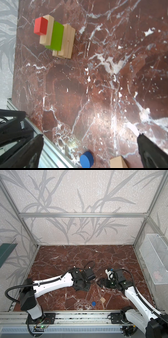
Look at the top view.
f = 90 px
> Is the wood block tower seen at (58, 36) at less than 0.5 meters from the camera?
yes
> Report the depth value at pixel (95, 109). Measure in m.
0.218 meters
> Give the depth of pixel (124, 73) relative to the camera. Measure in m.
0.177 meters
